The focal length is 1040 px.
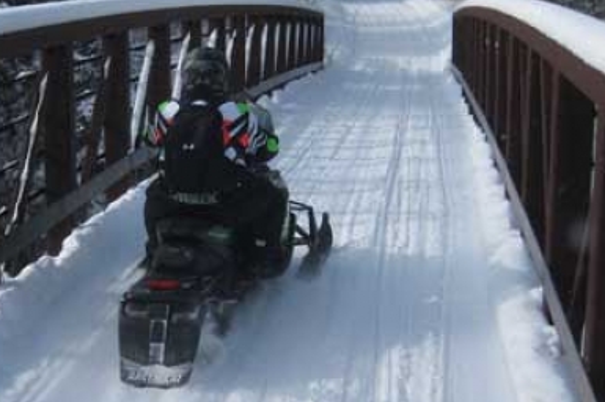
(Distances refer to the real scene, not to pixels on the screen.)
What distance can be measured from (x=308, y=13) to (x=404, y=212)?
11.5 m

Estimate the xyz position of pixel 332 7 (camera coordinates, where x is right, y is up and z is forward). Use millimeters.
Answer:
(1253, 8214, 44115)

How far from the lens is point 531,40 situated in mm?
5159

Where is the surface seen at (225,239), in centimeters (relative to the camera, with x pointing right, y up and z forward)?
(-33, -17, 448)

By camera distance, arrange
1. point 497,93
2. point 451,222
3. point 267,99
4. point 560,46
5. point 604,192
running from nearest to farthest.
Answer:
1. point 604,192
2. point 560,46
3. point 451,222
4. point 497,93
5. point 267,99

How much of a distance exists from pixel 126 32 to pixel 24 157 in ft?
6.10

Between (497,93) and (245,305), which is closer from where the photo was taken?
(245,305)

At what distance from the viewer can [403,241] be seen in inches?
248

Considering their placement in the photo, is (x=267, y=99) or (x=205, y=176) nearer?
(x=205, y=176)

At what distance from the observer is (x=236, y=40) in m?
11.7

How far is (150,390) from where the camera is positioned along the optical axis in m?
4.08

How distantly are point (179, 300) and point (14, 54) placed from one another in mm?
1578

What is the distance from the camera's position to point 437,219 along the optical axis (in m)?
6.90

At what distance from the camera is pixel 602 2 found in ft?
101

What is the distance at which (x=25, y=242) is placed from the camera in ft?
16.9

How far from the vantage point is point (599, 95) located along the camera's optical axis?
3069mm

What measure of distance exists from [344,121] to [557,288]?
7.52m

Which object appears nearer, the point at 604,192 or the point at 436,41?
the point at 604,192

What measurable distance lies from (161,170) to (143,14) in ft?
9.17

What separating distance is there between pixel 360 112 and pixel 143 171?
5.12m

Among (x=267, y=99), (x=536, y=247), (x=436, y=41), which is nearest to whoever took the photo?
(x=536, y=247)

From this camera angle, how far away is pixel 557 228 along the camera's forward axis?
13.9 feet

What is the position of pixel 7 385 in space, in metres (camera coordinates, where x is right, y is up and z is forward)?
(-1.17, -0.73, 4.04)
